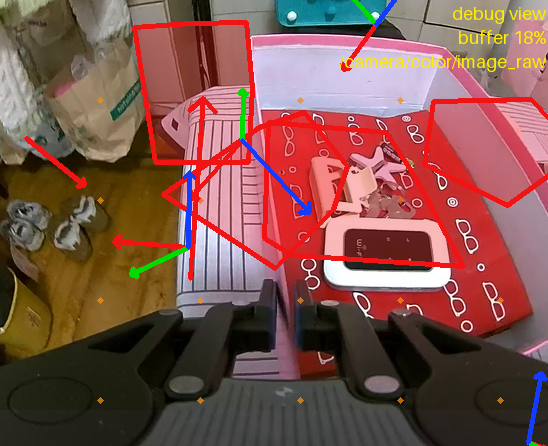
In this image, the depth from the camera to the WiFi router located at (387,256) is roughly 24.4 centimetres.
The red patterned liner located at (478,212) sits 26.7 centimetres from the camera.
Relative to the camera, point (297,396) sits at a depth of 5.8 centimetres.
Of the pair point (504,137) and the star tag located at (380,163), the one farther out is the star tag located at (380,163).
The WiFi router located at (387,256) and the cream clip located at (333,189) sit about 6.9 centimetres from each other.
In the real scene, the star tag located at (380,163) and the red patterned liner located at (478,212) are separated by 10.5 centimetres, point to point.
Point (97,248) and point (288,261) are 99.3 centimetres apart.
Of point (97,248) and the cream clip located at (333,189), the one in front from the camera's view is the cream clip located at (333,189).
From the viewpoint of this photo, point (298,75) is 31.1 centimetres away.
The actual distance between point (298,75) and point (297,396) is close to 31.1 centimetres.
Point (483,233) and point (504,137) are 8.7 centimetres apart.
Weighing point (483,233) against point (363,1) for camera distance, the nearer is point (483,233).
